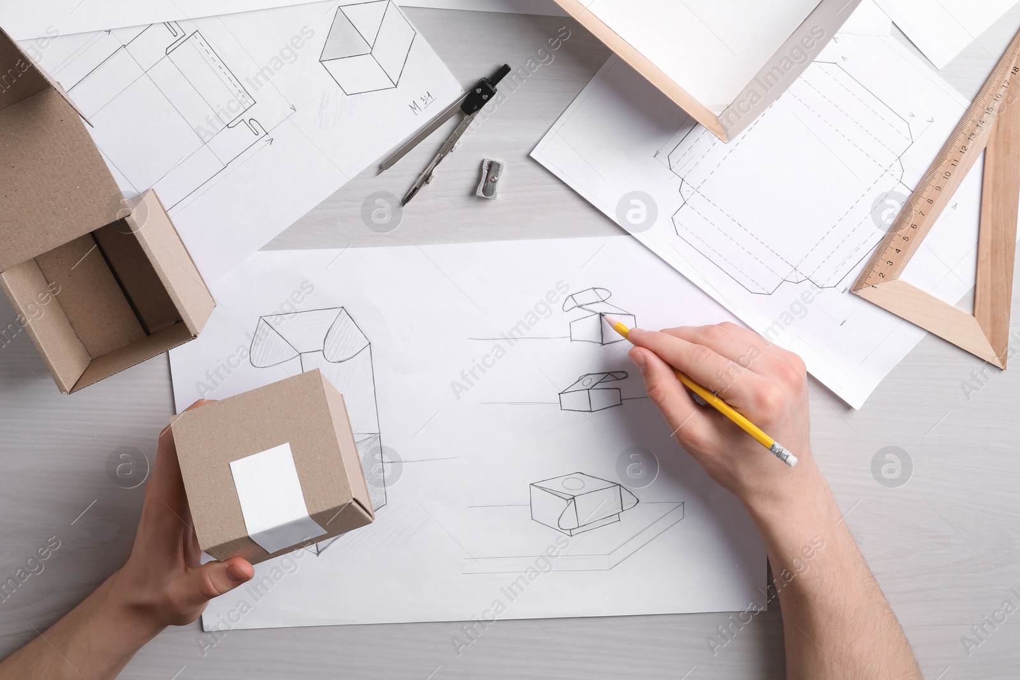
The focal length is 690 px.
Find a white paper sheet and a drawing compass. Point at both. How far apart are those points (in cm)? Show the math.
White paper sheet: pixel (489, 440), depth ≈ 53.5 cm
Drawing compass: pixel (454, 137), depth ≈ 52.2 cm
Gap across the image ≈ 23.2 cm
Depth gap = 53.5 - 52.2 = 1.3 cm
Total distance = √(gap across the image² + depth gap²) = √(23.2² + 1.3²) = 23.2 cm
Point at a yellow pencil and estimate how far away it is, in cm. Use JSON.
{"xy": [721, 406], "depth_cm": 47.5}
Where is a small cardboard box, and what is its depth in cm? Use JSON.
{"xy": [273, 469], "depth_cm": 41.3}
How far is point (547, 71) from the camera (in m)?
0.52
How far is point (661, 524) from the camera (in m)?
0.54
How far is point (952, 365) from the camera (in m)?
0.54
